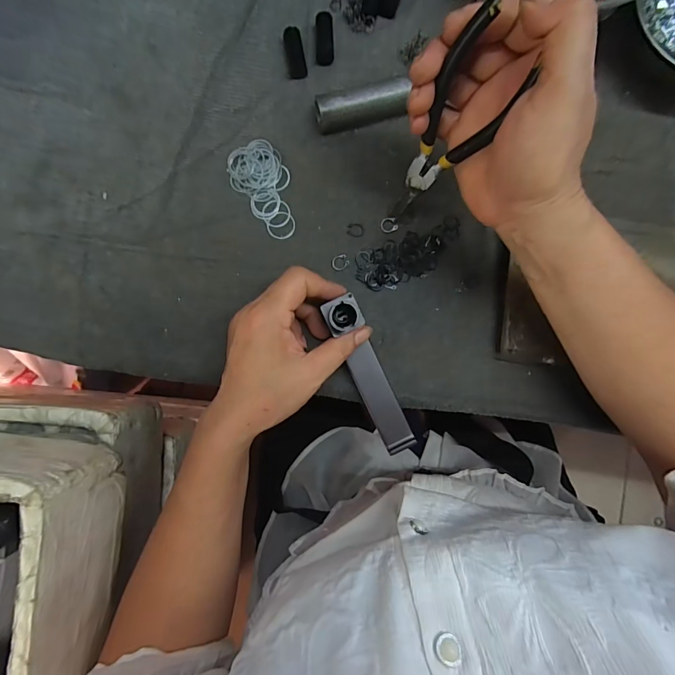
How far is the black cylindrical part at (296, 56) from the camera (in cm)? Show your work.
Opposite edges: (289, 26), (299, 79)
True span ≈ 4.5 cm
Apparent span = √((299 - 289)² + (79 - 26)²) = 54 px
Focal length ≈ 380 px
Depth = focal length × true span / apparent span = 380 × 4.5 / 54 = 31.7 cm
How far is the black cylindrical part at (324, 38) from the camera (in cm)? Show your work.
Opposite edges: (323, 11), (325, 66)
True span ≈ 4.7 cm
Apparent span = √((325 - 323)² + (66 - 11)²) = 55 px
Depth = focal length × true span / apparent span = 380 × 4.7 / 55 = 32.5 cm
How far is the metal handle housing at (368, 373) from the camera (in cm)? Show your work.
Opposite edges: (334, 300), (406, 449)
True span ≈ 12.4 cm
Apparent span = √((406 - 334)² + (449 - 300)²) = 165 px
Depth = focal length × true span / apparent span = 380 × 12.4 / 165 = 28.6 cm
